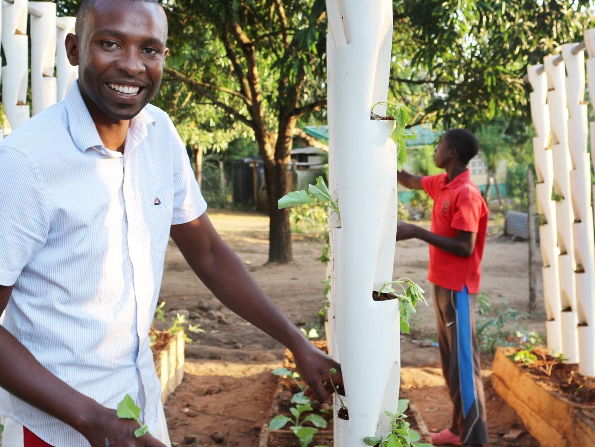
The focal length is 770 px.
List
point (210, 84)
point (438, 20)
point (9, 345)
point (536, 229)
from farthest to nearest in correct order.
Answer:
point (536, 229) > point (210, 84) > point (438, 20) > point (9, 345)

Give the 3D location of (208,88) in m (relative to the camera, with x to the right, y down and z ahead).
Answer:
(-1.29, -1.96, 11.12)

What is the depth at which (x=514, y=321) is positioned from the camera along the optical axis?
27.0ft

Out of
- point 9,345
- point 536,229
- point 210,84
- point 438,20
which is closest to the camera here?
point 9,345

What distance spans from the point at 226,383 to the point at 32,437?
14.6ft

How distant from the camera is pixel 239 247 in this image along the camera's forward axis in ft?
48.8

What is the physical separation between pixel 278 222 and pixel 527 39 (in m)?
4.85

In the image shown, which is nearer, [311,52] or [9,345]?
[9,345]

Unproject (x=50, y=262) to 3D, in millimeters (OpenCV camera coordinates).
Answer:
(-512, 81, 1576)

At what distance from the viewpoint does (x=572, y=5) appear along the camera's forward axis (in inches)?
366

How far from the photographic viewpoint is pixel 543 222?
5529 millimetres

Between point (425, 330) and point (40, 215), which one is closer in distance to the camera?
point (40, 215)

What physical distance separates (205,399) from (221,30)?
18.6 ft

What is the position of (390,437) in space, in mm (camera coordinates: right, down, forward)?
(196, 452, 1640)

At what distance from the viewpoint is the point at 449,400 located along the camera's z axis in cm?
593

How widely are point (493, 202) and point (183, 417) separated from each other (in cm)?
2139

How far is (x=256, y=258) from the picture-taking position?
13500 millimetres

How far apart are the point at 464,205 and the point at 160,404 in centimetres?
279

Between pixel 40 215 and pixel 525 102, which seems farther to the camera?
pixel 525 102

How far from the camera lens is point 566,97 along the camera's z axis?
5361 millimetres

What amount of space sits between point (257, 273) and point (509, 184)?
13.1m

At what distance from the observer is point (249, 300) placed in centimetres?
198

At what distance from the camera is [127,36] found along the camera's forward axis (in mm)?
1632
